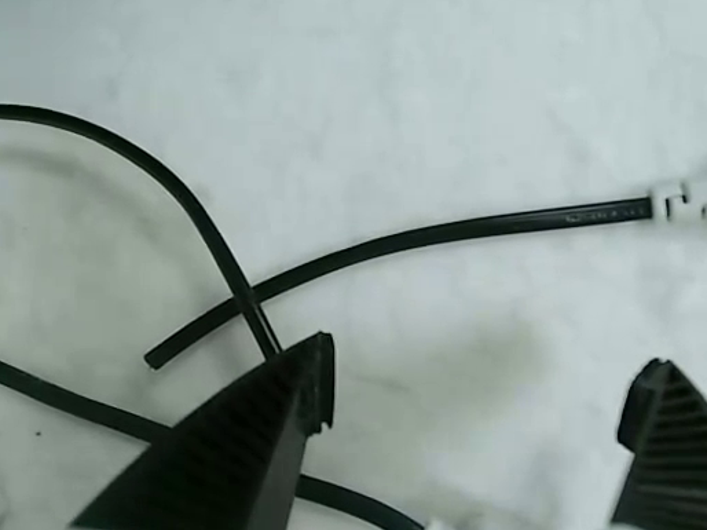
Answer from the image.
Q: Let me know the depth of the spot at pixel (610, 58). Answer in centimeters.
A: 15.8 centimeters
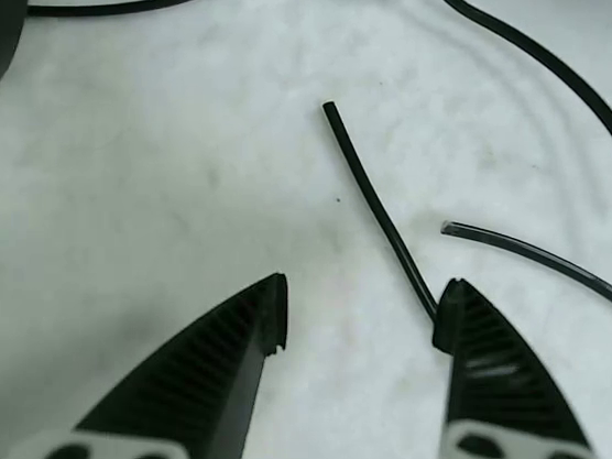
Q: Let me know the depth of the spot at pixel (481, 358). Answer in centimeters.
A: 10.1 centimeters
